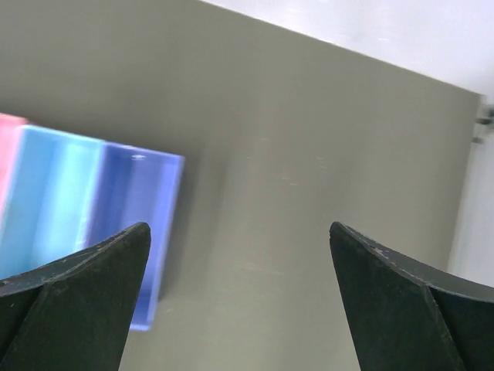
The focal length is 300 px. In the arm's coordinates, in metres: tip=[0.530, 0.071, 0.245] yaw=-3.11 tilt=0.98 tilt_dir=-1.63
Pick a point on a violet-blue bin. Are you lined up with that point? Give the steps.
Violet-blue bin: at (142, 185)
Where the gripper would land if it went straight down: (216, 223)
Error right in the picture: about -0.088 m
Error up in the picture: about 0.043 m
Picture right, in the arm's axes = (cos(yaw), sin(yaw)) = (cos(-3.11), sin(-3.11)) = (-1.000, -0.032)
Picture up, in the arm's axes = (-sin(yaw), cos(yaw)) = (0.032, -1.000)
Move = error right * picture right + error up * picture up = -0.088 * (-1.000, -0.032) + 0.043 * (0.032, -1.000) = (0.089, -0.040) m
Goal = tip + move = (0.530, 0.071) + (0.089, -0.040) = (0.619, 0.031) m
Length of the move = sqrt(0.089^2 + (-0.040)^2) = 0.098 m
Lined up (within 0.02 m)? 0.098 >= 0.02, so no
